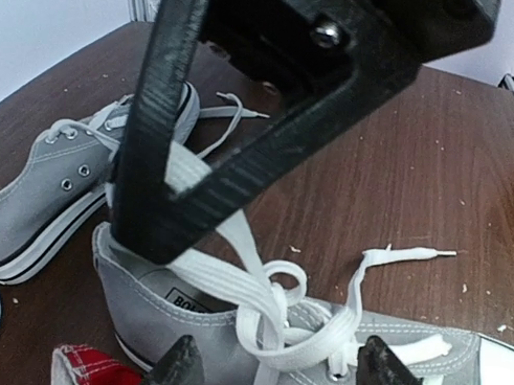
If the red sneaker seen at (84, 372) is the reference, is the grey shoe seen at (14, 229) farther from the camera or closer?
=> farther
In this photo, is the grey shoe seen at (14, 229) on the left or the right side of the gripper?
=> left
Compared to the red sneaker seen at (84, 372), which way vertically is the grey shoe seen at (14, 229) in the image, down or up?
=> up
